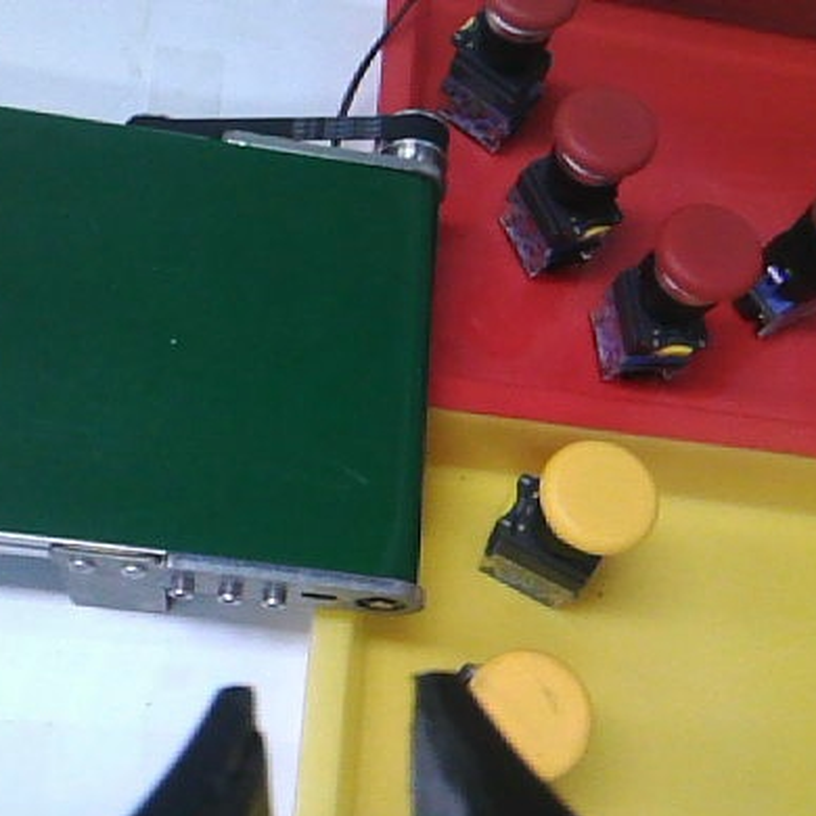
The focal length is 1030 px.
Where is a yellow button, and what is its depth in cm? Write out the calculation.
Location: (599, 492)
Endpoints: (540, 497), (655, 497)
Span in the image = 655 − 540 = 115 px
Physical span ≈ 3.6 cm
Depth = focal length × physical span / span in the image = 1030 × 3.6 / 115 = 32.2 cm
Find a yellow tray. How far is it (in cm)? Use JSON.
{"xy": [789, 660], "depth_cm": 39.2}
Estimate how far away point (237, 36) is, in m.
0.46
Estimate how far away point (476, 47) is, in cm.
42.0
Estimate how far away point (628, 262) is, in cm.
44.4
